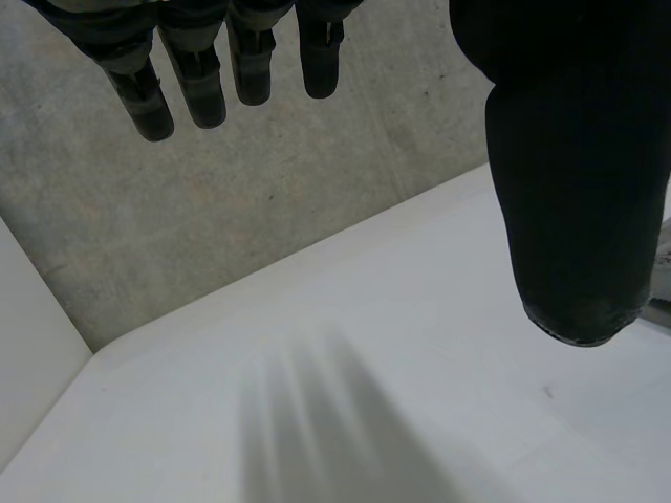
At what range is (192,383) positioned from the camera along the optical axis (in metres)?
0.379

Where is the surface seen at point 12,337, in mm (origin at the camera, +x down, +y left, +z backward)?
(97, 380, -478)

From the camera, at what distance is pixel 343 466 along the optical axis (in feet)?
0.679

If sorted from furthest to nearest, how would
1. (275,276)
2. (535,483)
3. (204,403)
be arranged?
(275,276) > (204,403) > (535,483)

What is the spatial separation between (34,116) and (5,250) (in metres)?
0.190

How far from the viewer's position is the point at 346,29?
0.639m

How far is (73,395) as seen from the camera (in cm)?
48.6

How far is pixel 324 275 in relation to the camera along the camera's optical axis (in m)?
0.515

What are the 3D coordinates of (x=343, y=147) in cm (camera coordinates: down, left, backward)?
(-17.7, -1.1, -67.5)

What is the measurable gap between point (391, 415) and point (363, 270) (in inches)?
9.90

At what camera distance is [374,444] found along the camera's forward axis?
0.213 metres

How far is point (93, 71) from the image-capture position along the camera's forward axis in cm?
57.4

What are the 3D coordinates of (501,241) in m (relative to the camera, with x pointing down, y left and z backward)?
(-0.013, -0.157, -0.390)

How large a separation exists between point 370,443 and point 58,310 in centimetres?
57.3

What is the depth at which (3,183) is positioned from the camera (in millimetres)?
577

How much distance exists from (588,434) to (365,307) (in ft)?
0.731

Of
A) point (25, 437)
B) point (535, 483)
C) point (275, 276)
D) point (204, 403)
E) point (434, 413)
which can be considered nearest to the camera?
point (535, 483)

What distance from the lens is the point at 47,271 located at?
0.611m

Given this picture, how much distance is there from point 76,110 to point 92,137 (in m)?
0.041

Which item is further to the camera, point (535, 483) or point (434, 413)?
point (434, 413)

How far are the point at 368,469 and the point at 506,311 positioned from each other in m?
0.142

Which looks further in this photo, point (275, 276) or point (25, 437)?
point (275, 276)

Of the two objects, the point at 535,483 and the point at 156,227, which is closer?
the point at 535,483
